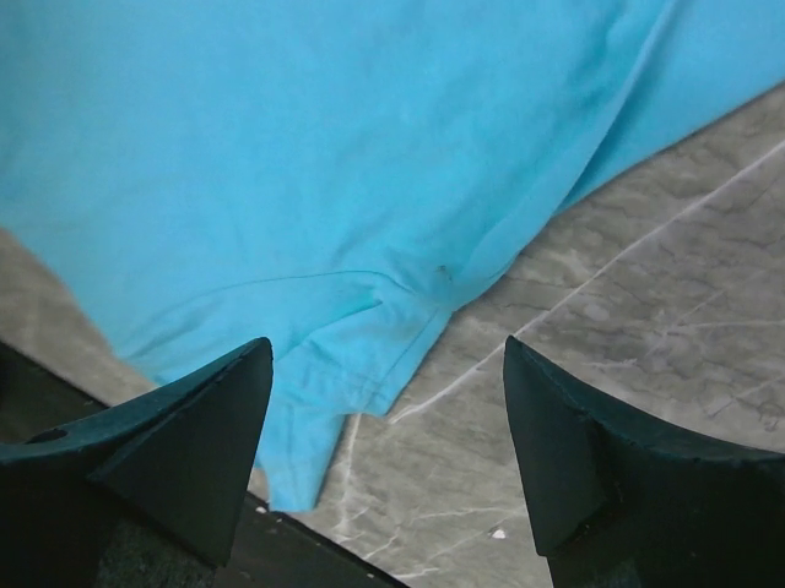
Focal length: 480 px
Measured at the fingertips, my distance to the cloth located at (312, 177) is 102 millimeters.
